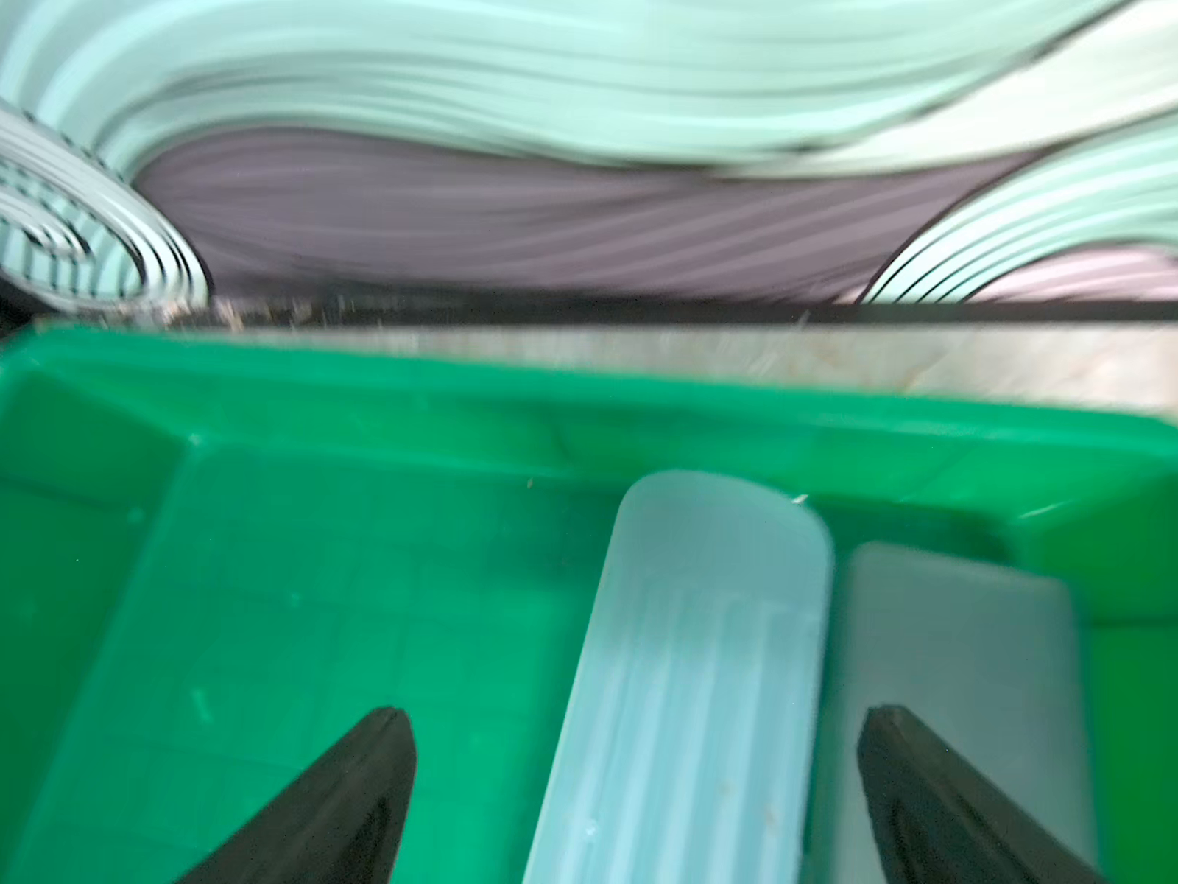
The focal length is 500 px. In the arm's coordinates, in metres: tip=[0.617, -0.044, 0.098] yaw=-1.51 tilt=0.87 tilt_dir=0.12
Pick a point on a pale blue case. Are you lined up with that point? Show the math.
Pale blue case: at (688, 673)
Going straight down, the gripper lands at: (656, 700)
Error right in the image: about 0.012 m
Error up in the image: about 0.008 m
Image right, in the arm's axes = (cos(yaw), sin(yaw)) = (cos(-1.51), sin(-1.51)) = (0.061, -0.998)
Image up, in the arm's axes = (-sin(yaw), cos(yaw)) = (0.998, 0.061)
Move = error right * image right + error up * image up = 0.012 * (0.061, -0.998) + 0.008 * (0.998, 0.061) = (0.009, -0.011) m
Goal = tip + move = (0.617, -0.044) + (0.009, -0.011) = (0.626, -0.055) m
Length of the move = sqrt(0.009^2 + (-0.011)^2) = 0.014 m
Lined up (within 0.02 m)? 0.014 < 0.02, so yes
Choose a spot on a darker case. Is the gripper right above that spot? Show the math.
Darker case: at (964, 652)
Going straight down, the gripper lands at: (656, 700)
Error right in the image: about 0.099 m
Error up in the image: about 0.014 m
Image right, in the arm's axes = (cos(yaw), sin(yaw)) = (cos(-1.51), sin(-1.51)) = (0.061, -0.998)
Image up, in the arm's axes = (-sin(yaw), cos(yaw)) = (0.998, 0.061)
Move = error right * image right + error up * image up = 0.099 * (0.061, -0.998) + 0.014 * (0.998, 0.061) = (0.020, -0.098) m
Goal = tip + move = (0.617, -0.044) + (0.020, -0.098) = (0.637, -0.142) m
Length of the move = sqrt(0.020^2 + (-0.098)^2) = 0.100 m
Lined up (within 0.02 m)? 0.100 >= 0.02, so no
